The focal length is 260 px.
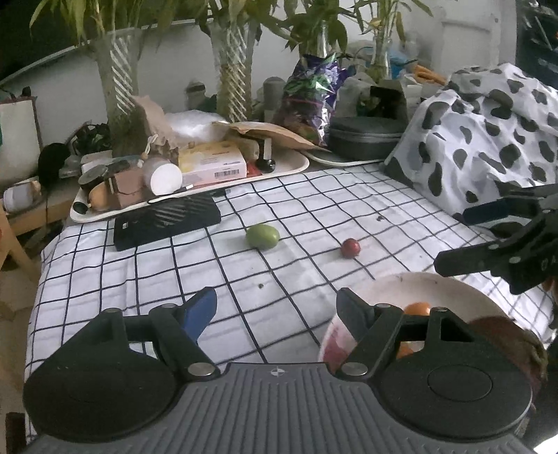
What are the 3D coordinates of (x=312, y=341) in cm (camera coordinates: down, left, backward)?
(8.9, -2.9, -20.0)

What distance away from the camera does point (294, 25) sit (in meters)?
0.496

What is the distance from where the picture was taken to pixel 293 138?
1.352ft

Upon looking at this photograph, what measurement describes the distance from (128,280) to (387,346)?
25.8 centimetres

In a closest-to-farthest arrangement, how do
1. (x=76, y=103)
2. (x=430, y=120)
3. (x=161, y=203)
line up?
(x=161, y=203) < (x=430, y=120) < (x=76, y=103)

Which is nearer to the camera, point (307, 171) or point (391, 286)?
point (391, 286)

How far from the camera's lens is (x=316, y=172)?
17.63 inches

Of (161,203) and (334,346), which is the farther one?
(161,203)

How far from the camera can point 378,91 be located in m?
0.554

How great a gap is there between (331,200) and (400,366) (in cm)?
33.4

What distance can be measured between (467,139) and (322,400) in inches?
22.70

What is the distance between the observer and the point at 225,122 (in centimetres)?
47.2

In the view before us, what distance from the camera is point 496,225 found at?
30.7 cm

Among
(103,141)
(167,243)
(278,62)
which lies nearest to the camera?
(167,243)

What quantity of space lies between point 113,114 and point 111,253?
300 millimetres

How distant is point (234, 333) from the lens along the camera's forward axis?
204 mm

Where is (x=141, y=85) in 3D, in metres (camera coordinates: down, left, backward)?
(-0.531, 0.492, -0.733)

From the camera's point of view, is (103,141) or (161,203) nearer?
(161,203)

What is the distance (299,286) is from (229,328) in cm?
7.9

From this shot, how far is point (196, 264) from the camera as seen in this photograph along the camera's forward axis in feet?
0.873

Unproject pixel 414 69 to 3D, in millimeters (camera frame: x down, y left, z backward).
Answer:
(-586, -493, -703)

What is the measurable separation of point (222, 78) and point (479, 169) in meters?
0.525

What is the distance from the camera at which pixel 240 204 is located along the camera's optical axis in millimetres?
363
